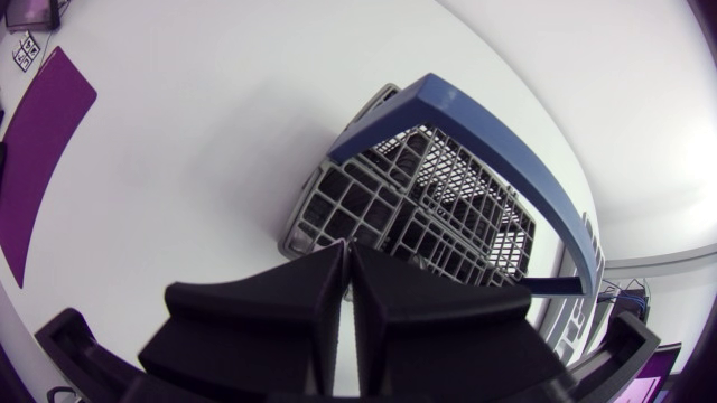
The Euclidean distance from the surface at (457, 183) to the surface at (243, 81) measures 10.1 inches.
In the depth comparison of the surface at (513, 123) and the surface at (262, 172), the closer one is the surface at (262, 172).
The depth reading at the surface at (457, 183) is 7.5 inches.
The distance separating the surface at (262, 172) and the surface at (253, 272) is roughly 4.1 inches.
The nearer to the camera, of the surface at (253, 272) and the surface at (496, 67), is the surface at (253, 272).
